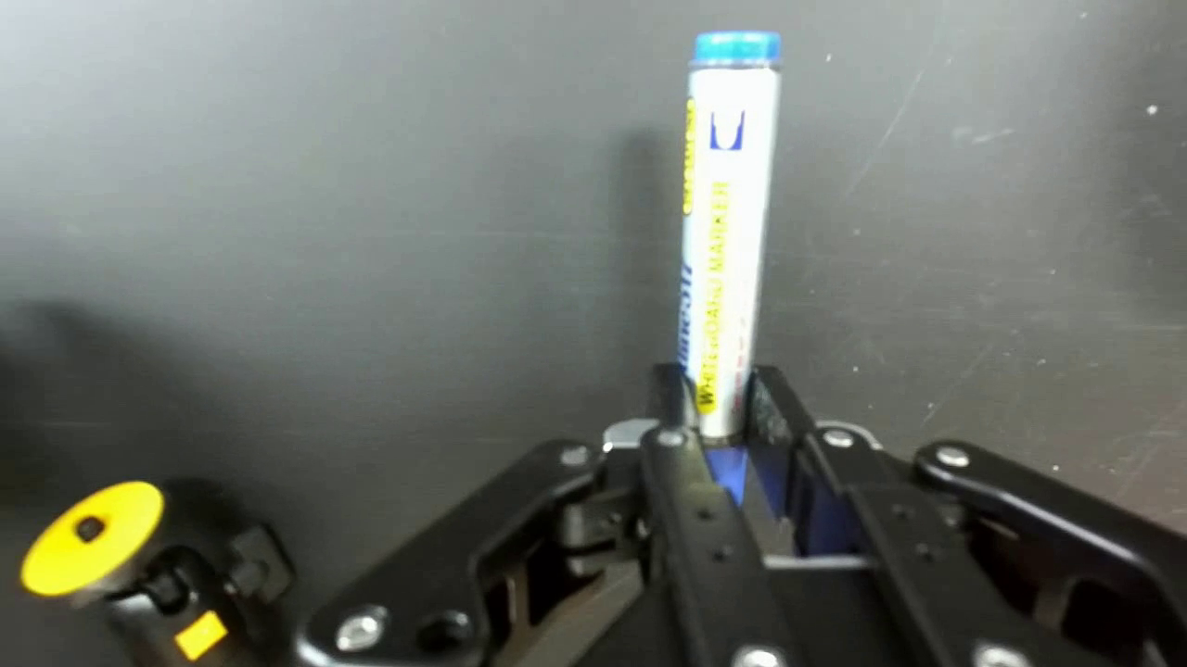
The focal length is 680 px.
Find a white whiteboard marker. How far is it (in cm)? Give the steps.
Position in the image: (729, 232)
Edge pixels: (682, 233), (764, 238)
Span in pixels = √((764 − 682)² + (238 − 233)²) = 82 px
Physical span ≈ 1.8 cm
Distance from the camera = focal length × physical span ÷ span in pixels = 680 × 1.8 ÷ 82 = 14.9 cm
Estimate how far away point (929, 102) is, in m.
0.20
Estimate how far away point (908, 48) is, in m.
0.19
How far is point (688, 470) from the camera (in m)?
0.11
